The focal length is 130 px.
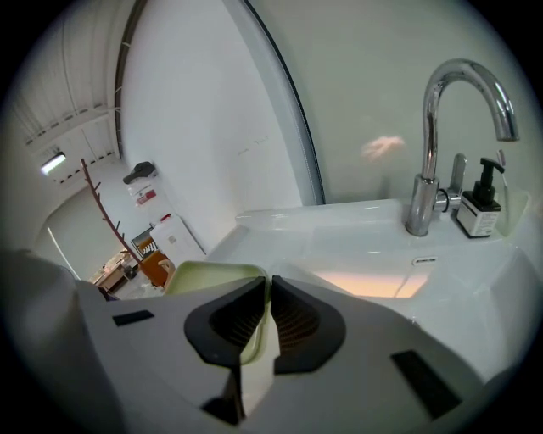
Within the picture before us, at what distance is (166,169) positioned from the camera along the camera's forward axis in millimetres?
689

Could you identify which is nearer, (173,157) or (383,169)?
(383,169)

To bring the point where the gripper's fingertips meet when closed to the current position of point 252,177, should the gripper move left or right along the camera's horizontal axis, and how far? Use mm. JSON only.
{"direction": "left", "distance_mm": 50}

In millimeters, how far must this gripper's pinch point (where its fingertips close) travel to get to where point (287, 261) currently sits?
191

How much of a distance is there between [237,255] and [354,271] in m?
0.290

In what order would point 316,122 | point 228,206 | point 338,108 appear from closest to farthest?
point 338,108
point 316,122
point 228,206

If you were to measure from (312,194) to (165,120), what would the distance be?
77.2cm

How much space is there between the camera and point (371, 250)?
0.209m

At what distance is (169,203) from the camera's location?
3.095 feet

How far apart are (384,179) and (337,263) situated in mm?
304

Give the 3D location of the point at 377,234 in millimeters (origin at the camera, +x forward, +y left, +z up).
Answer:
(225, -227, -42)

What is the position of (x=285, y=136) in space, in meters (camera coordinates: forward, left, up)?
(0.277, -0.034, 0.185)

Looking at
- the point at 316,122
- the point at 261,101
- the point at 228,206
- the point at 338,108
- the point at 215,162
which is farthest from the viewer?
the point at 228,206

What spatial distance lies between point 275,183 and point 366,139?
29.6 centimetres

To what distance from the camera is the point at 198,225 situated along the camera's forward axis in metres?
0.842

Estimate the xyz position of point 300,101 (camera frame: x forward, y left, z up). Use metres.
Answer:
(0.310, -0.090, 0.346)

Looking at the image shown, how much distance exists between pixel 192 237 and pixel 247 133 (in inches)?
42.65

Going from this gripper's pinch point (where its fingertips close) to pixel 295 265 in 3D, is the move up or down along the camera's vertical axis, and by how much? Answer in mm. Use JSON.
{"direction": "down", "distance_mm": 65}

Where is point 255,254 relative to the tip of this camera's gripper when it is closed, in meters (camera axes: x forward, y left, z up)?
(0.225, 0.034, -0.055)

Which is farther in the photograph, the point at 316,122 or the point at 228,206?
the point at 228,206

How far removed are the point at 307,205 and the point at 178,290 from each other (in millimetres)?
348

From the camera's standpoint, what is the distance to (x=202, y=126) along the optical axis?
36.2 centimetres

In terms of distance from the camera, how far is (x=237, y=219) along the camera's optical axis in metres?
0.473

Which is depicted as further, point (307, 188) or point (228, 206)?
point (228, 206)

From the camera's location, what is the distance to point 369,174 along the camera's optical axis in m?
0.328

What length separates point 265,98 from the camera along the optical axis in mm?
234

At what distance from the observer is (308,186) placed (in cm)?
36.5
